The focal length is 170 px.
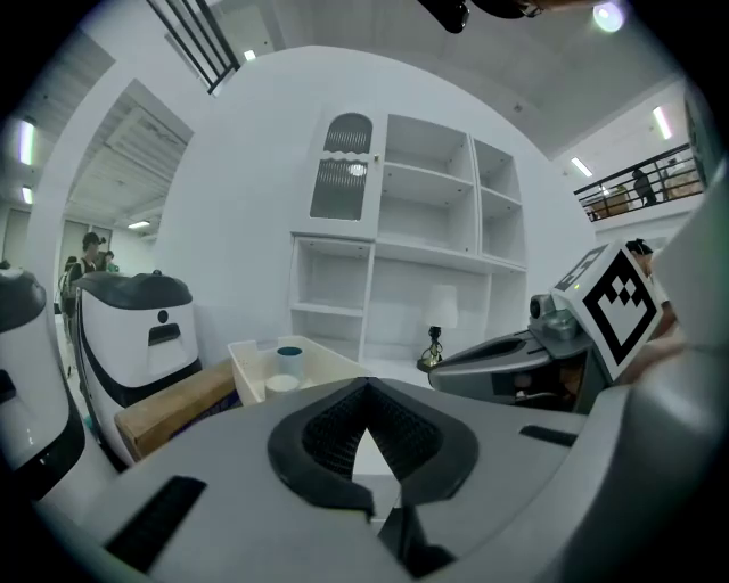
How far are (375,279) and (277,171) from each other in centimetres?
83.4

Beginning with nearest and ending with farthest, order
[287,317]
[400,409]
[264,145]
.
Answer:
1. [400,409]
2. [287,317]
3. [264,145]

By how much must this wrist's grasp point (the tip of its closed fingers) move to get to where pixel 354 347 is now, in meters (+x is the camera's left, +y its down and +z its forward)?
(0.057, 0.211, 0.704)

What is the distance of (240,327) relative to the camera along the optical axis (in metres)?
0.820

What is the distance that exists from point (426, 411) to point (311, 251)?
2.483 ft

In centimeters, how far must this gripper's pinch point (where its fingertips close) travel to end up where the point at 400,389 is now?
2.3

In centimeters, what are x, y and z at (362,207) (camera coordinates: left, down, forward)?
(0.7, -29.6, 55.5)

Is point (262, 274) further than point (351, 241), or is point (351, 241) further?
point (262, 274)

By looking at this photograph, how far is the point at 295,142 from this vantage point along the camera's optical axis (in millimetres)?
789

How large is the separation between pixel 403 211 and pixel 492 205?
0.447 meters

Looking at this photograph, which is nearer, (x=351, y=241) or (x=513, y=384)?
(x=513, y=384)

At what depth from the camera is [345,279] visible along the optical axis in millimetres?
806

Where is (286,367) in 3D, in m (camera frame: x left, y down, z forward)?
(0.224, 0.210, 0.445)

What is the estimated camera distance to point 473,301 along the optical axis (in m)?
0.846

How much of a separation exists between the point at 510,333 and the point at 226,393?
1.270 meters

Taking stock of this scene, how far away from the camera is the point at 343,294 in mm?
808

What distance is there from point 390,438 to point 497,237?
1.061 meters

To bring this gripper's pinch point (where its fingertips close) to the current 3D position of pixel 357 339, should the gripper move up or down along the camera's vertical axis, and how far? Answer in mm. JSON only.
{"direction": "down", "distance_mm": 173}

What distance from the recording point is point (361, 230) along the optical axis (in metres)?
0.556

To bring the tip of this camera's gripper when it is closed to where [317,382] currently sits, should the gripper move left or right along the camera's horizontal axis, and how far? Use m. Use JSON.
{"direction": "left", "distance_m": 0.162}

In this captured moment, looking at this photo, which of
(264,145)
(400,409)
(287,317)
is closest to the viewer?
(400,409)

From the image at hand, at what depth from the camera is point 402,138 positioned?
69.6 centimetres

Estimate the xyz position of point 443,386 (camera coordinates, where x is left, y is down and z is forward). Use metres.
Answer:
(-0.067, 0.080, 0.129)

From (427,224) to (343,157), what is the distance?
20.17 inches

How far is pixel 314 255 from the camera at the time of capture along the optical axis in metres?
0.791

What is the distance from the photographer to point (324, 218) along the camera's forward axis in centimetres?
55.5

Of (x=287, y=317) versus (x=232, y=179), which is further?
(x=232, y=179)
